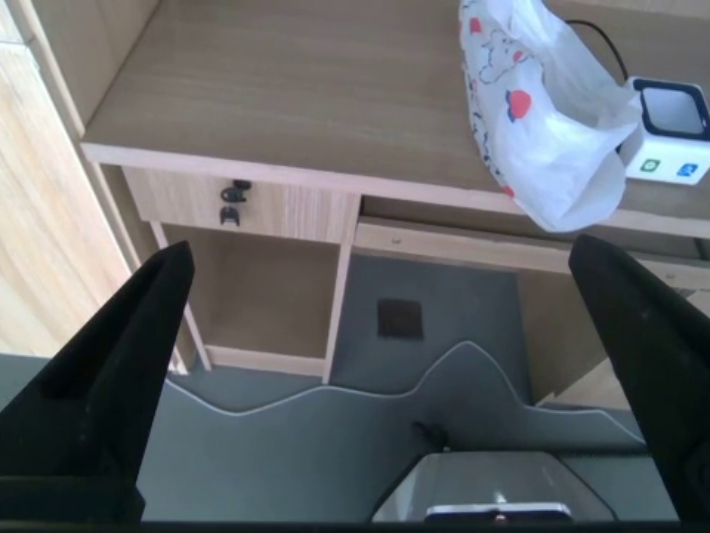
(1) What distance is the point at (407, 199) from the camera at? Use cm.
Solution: 54.1
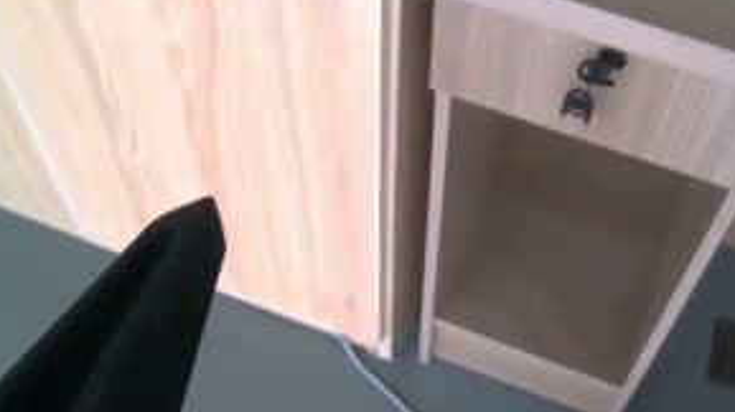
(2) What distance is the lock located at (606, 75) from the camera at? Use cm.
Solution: 58.7
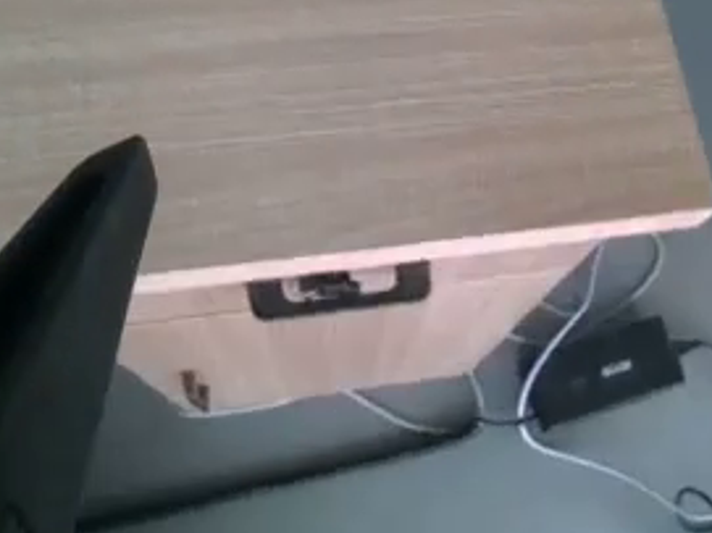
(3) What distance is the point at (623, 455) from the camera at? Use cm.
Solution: 110.7
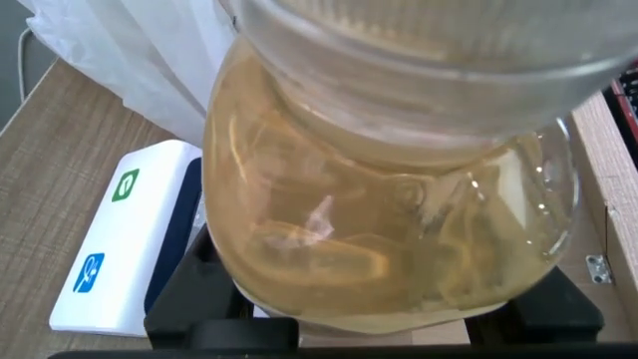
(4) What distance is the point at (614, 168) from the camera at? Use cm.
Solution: 25.8
